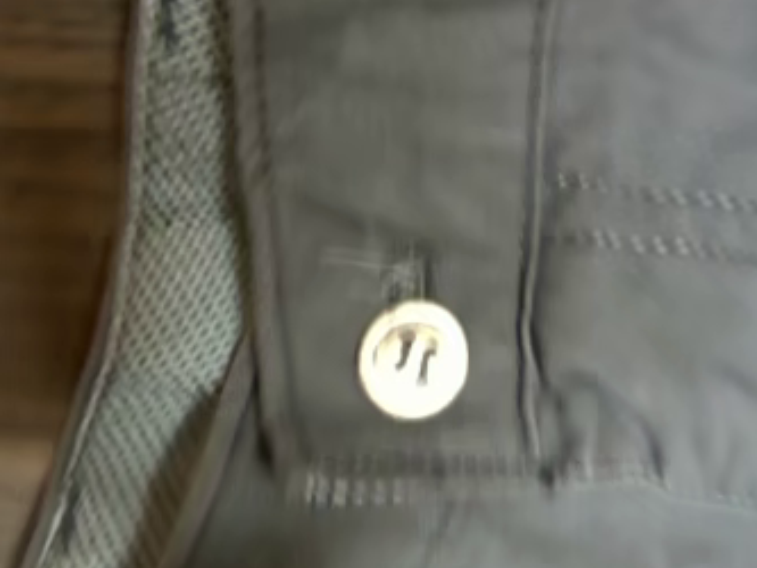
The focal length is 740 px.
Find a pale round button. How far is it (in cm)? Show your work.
Pixel: (414, 344)
Edge pixels: (413, 301), (413, 419)
Apparent size = 419 - 301 = 118 px
True size: about 1.8 cm
Distance from the camera = focal length * true size / apparent size = 740 * 1.8 / 118 = 11.3 cm
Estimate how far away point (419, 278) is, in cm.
10.8
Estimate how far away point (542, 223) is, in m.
0.109
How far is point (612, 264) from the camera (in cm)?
11.2
